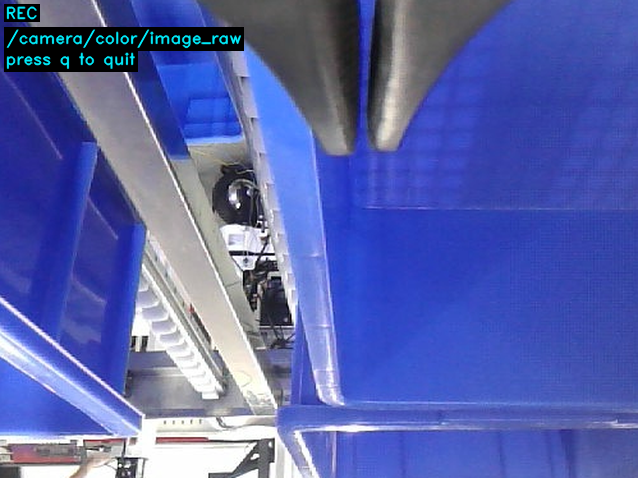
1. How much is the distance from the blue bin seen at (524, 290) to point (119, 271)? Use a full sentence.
The distance of the blue bin seen at (524, 290) from point (119, 271) is about 29.2 cm.
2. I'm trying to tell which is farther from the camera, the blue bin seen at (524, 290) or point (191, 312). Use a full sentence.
Depth comparison of the blue bin seen at (524, 290) and point (191, 312): the farther is point (191, 312).
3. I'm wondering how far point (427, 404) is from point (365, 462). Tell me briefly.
Straight-line distance, point (365, 462) to point (427, 404): 50.4 cm.
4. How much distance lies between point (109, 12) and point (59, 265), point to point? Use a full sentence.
The Euclidean distance from point (109, 12) to point (59, 265) measures 14.5 cm.
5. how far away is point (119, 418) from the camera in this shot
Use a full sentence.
The camera depth at point (119, 418) is 42.6 cm.
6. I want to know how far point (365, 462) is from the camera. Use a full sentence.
The range from the camera to point (365, 462) is 86.9 cm.
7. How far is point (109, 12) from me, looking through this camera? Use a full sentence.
The camera is separated from point (109, 12) by 31.0 cm.
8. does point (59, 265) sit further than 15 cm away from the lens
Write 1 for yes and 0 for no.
1
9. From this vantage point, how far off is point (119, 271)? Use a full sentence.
From the viewpoint of this photo, point (119, 271) is 46.8 cm away.
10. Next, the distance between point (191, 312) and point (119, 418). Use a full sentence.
Taking depth into account, point (191, 312) and point (119, 418) are 33.7 cm apart.
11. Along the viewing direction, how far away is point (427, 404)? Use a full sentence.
The z-distance from the camera to point (427, 404) is 40.8 cm.
